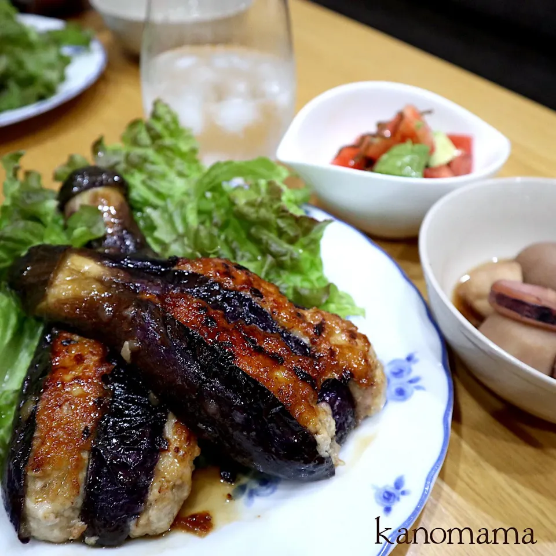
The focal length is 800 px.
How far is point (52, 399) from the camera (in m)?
0.287
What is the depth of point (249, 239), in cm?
36.9
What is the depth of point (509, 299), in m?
0.317
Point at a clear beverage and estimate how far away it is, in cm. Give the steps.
Position in the image: (226, 97)
Endpoints: (147, 69), (291, 120)
Apparent size = √((291 − 147)² + (120 − 69)²) = 153 px
Real size ≈ 8.2 cm
Depth = focal length × real size ÷ apparent size = 800 × 8.2 ÷ 153 = 42.9 cm
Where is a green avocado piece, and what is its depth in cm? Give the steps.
Position in the image: (403, 160)
Endpoints: (373, 167), (428, 155)
Apparent size = √((428 − 373)² + (167 − 155)²) = 56 px
Real size ≈ 2.7 cm
Depth = focal length × real size ÷ apparent size = 800 × 2.7 ÷ 56 = 38.6 cm
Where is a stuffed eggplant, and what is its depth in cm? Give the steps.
Position in the image: (219, 350)
Endpoints: (25, 258), (358, 420)
Apparent size = √((358 − 25)² + (420 − 258)²) = 370 px
Real size ≈ 13.8 cm
Depth = focal length × real size ÷ apparent size = 800 × 13.8 ÷ 370 = 29.8 cm
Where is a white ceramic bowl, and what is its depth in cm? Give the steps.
Position in the image: (374, 189)
Endpoints: (278, 150), (506, 159)
Apparent size = √((506 − 278)² + (159 − 150)²) = 228 px
Real size ≈ 11.4 cm
Depth = focal length × real size ÷ apparent size = 800 × 11.4 ÷ 228 = 40.0 cm
